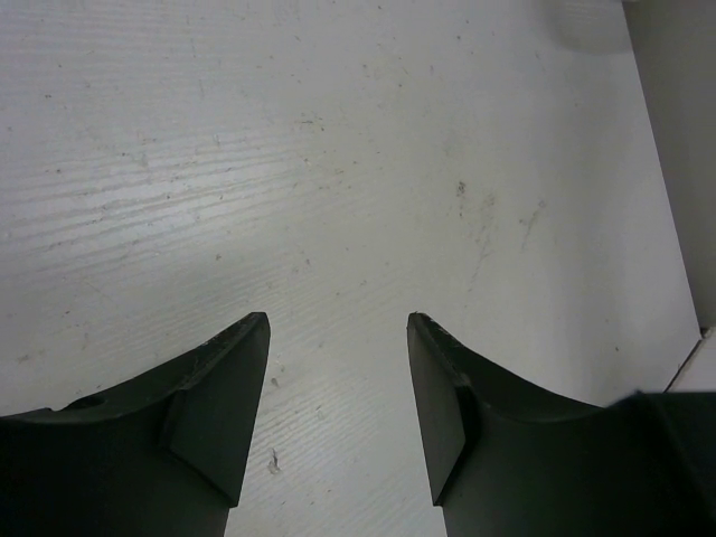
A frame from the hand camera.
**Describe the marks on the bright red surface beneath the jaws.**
The surface is whitish-grey, not red; it has small dark scuffs.

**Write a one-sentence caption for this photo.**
A gripper's two open jaws hover above a scuffed, pale surface.

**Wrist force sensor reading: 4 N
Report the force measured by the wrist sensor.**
The wrist force sensor reads 4 N.

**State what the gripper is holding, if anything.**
Nothing

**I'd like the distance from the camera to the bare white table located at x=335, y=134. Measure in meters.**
About 0.228 m from the camera.

